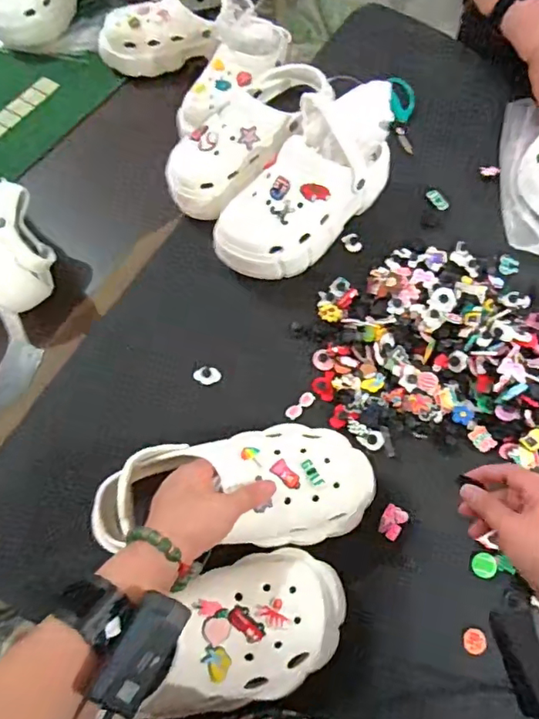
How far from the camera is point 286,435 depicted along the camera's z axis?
0.542 m

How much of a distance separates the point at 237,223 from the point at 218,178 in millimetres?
76

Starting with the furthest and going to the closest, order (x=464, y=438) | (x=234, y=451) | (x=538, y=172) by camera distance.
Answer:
(x=538, y=172) → (x=464, y=438) → (x=234, y=451)

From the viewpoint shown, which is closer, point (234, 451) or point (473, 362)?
point (234, 451)

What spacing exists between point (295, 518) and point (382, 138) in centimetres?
46.8

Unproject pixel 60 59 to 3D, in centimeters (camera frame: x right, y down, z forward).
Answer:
(-38.4, -55.6, 103.1)

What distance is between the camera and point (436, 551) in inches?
21.55

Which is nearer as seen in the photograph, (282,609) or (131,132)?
(282,609)

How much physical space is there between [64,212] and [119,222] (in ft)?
0.360

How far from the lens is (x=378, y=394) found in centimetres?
60.8

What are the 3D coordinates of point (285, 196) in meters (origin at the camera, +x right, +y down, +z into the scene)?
(0.020, -0.188, 0.621)

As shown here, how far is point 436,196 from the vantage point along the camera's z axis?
27.98 inches

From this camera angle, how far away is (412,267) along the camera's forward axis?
672 mm

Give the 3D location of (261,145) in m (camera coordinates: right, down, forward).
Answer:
(-0.008, -0.263, 0.665)

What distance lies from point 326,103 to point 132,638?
57.7 cm

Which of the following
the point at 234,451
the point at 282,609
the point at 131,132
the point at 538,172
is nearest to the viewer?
the point at 282,609

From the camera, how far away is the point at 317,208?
62.4 centimetres

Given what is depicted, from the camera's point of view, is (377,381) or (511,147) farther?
(511,147)

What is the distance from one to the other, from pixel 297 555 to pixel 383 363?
0.240 m

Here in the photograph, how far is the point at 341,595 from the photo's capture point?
50.1 centimetres

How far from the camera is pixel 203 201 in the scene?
667 mm

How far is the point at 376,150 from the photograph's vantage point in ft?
2.179

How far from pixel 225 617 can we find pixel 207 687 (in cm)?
5.6
